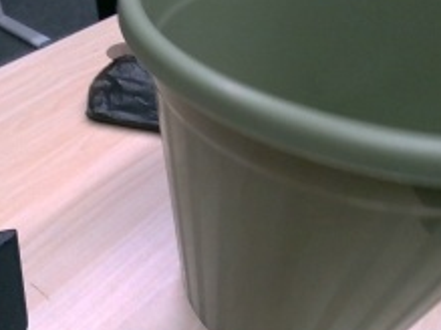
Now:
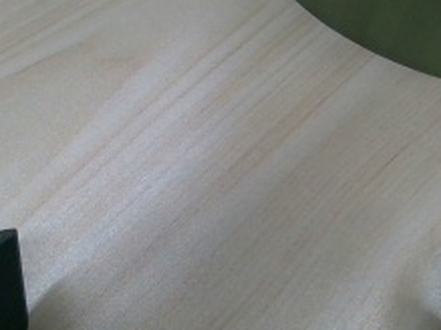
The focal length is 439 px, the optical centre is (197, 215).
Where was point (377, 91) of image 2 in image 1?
out of view
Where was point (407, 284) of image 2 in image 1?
out of view
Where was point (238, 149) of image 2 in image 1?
out of view
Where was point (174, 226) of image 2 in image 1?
out of view
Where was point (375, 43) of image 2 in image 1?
out of view
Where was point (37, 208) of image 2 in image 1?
out of view
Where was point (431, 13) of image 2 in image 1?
out of view
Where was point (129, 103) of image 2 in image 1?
out of view
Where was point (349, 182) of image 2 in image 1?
out of view
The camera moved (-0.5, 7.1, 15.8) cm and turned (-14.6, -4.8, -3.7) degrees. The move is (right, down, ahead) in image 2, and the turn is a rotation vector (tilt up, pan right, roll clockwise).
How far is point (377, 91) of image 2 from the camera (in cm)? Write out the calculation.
In image 1: out of view, so can't triangulate
Depth ≈ 12.8 cm
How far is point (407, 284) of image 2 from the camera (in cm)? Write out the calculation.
In image 1: out of view, so can't triangulate
Depth ≈ 10.2 cm
